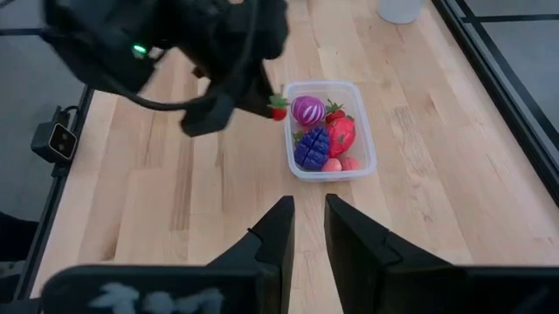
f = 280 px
I need the width of the bigger red fruit @ [341, 129]. Measure in cm. Roughly is fine. Number only.
4
Give me the direct distance from the magenta ball @ [307, 105] to the small strawberry @ [278, 101]. Measure in cm. Roughly is fine. Number only.
9
In this picture, how far from the camera is the small strawberry @ [278, 101] (cm)? Roughly is fine. Number only.
36
Work out how far the bigger red fruit @ [341, 129] is from the camera's viewpoint. Measure in cm. Roughly is fine. Number only.
41
